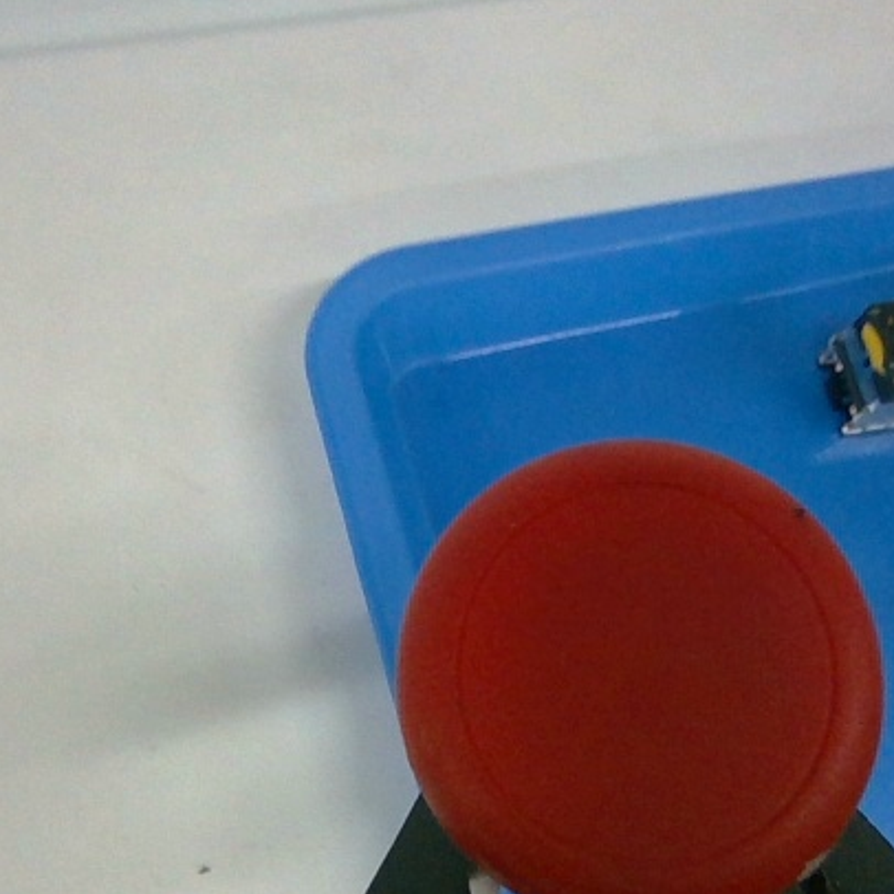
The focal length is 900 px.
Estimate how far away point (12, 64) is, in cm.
30.5
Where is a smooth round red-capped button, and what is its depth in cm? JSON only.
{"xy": [639, 663], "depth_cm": 6.6}
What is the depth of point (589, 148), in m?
0.330
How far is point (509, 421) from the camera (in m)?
0.283
